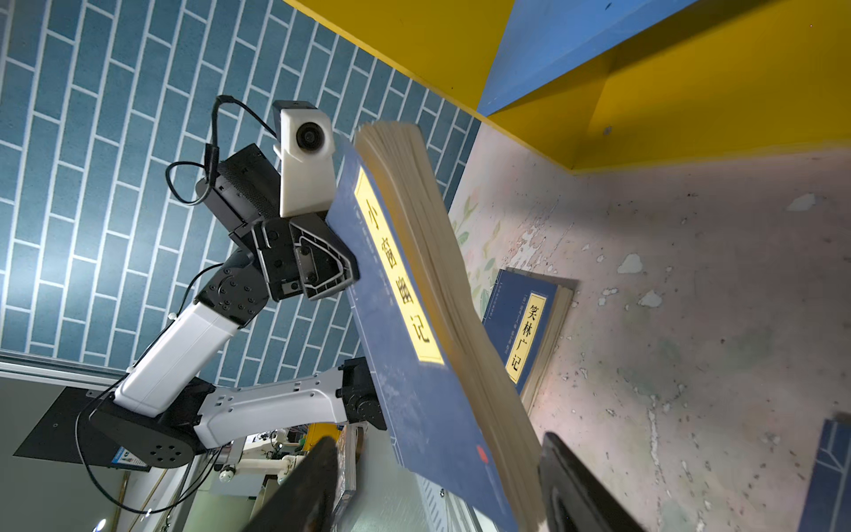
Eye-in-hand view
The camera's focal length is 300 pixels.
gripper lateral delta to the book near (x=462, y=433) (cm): 1.5 right
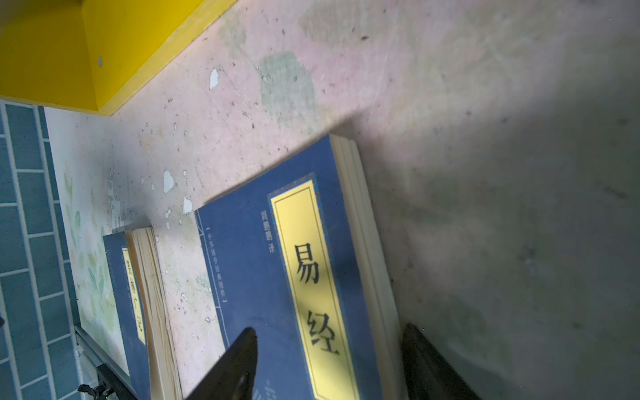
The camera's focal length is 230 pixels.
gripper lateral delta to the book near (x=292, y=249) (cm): 1.5 left
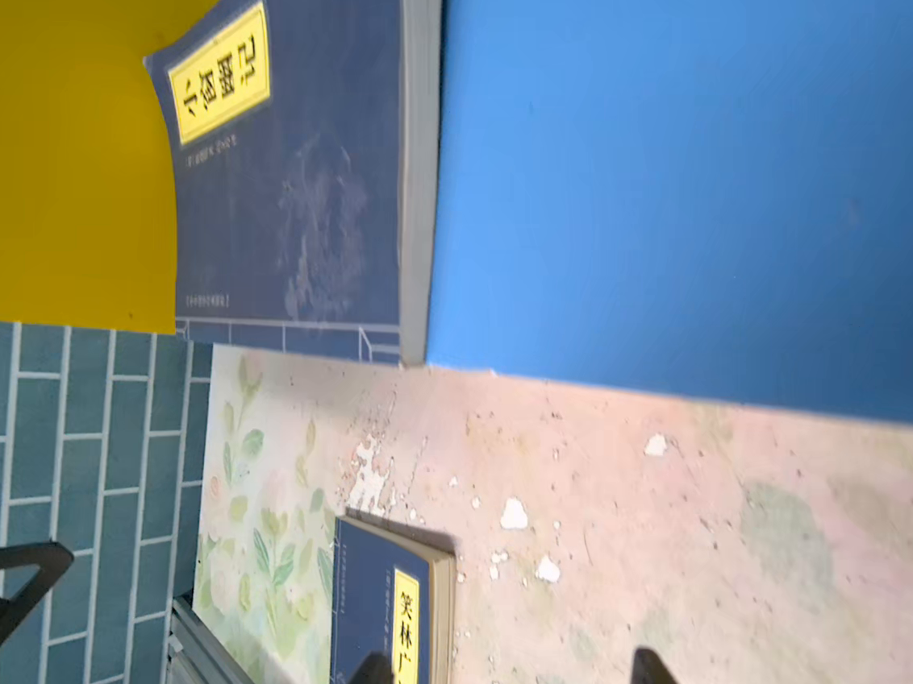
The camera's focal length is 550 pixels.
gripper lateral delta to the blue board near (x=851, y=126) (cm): 5.9 right
